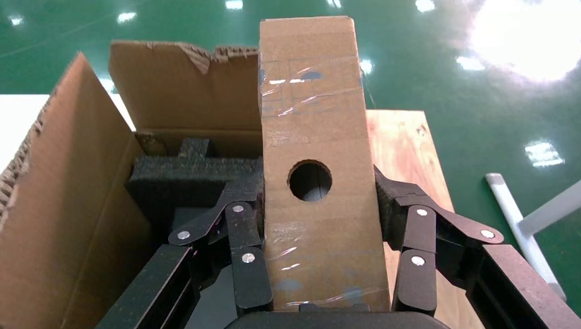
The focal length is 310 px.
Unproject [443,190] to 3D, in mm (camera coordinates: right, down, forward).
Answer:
(563, 97, 1135)

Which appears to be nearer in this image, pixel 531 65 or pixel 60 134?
pixel 60 134

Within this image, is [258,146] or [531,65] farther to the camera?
[531,65]

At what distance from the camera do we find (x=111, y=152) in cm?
41.3

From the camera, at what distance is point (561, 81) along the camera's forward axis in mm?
1649

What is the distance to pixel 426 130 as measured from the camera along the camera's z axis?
1.29m

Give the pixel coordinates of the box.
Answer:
(318,169)

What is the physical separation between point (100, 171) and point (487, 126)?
5.232 ft

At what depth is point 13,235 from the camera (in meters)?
0.27

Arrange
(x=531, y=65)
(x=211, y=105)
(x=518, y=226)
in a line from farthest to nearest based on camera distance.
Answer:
(x=531, y=65), (x=518, y=226), (x=211, y=105)

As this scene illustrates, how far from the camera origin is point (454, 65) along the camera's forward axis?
1.65 m

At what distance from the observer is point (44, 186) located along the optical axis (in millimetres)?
300

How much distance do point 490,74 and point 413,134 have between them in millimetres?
771

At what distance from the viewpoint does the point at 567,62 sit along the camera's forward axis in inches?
68.20

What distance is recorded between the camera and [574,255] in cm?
113.5

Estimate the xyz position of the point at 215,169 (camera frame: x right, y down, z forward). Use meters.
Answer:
(-0.105, 0.008, 0.445)

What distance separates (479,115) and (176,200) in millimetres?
1516

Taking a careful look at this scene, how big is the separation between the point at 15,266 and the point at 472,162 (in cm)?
149.1
